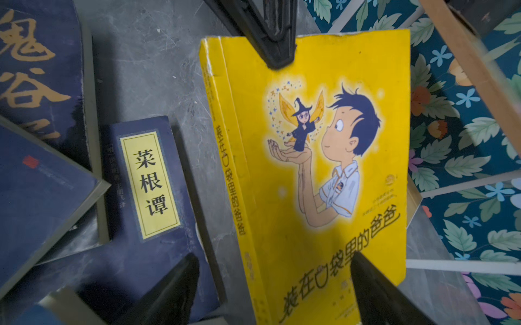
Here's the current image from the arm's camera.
1. To bring the navy book at 67,191 toward the cartoon boy at 350,134, should the gripper drag it leftward in the image?
No
2. If a card slides sideways across the lens and the cartoon boy at 350,134 is still visible after the yellow label at 156,210 is hidden, which side did the card come from, right or left?
Left
3. Printing this photo line by line beginning at the top, would the navy book at 67,191 start printing earlier than the cartoon boy at 350,134?
No
4. To find the yellow book at 312,122 in the image after spotting the yellow label at 156,210, should I look right or left?
Right
